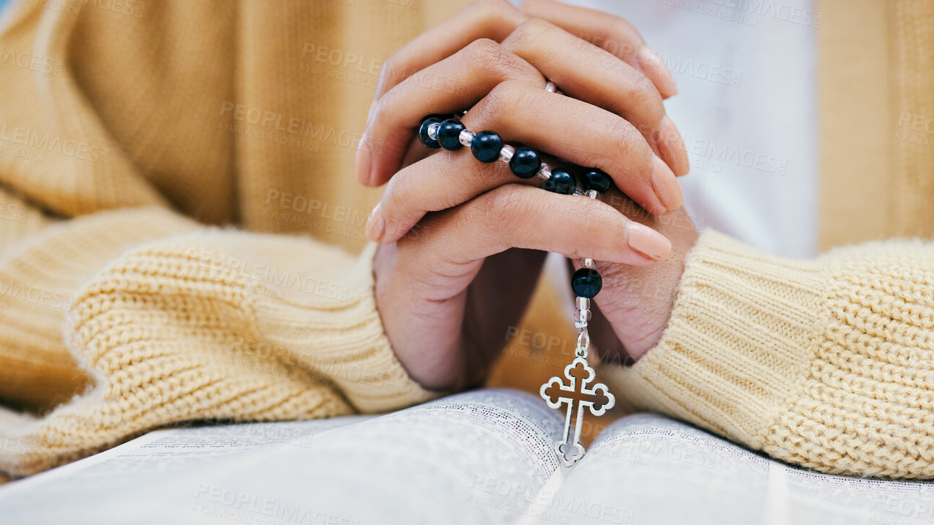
Prompt: Checking: how far is the spot at pixel (431,174) from my camera right now?
(A) 0.148 m
(B) 0.227 m
(C) 0.348 m
(D) 0.535 m
Response: B

Prompt: How far is the rosary at (581,279) to the spot at pixel (431,174)?
(A) 0.102 m
(B) 0.013 m
(C) 0.026 m
(D) 0.051 m
Response: D

Prompt: please estimate depth for the spot at pixel (442,310)
(A) 0.519 m
(B) 0.255 m
Response: B

Prompt: Using depth, how far is the spot at pixel (840,305) from the spot at pixel (201,314)?
(A) 0.193 m
(B) 0.091 m
Response: A

Prompt: the depth at the rosary at (581,279)?
(A) 0.230 m
(B) 0.131 m
Response: A

